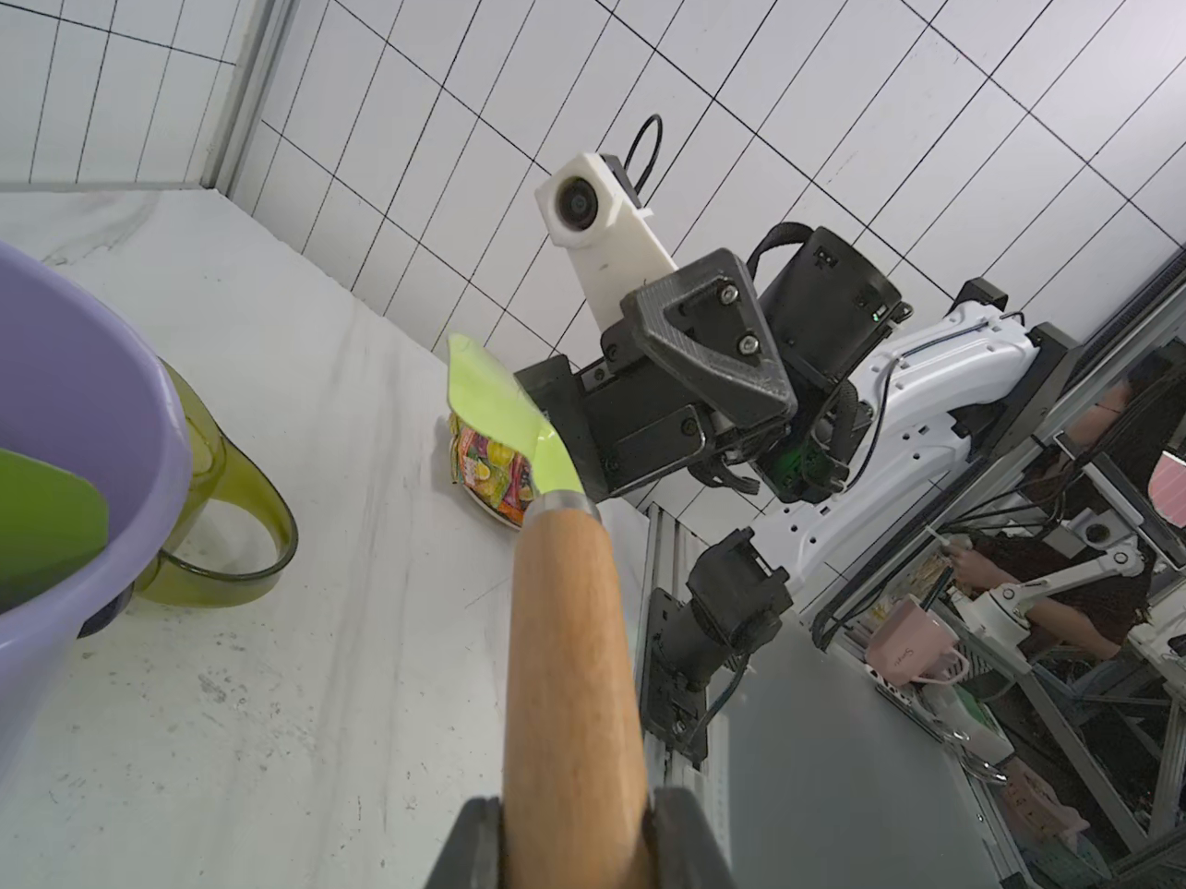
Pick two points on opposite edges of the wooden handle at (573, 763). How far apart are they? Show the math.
Actual size ≈ 2.0 cm
Edge pixels: (504, 763), (644, 763)
Size in pixels = 644 − 504 = 140 px
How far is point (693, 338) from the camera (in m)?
0.23
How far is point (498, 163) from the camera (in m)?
0.74
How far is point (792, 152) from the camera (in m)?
0.70
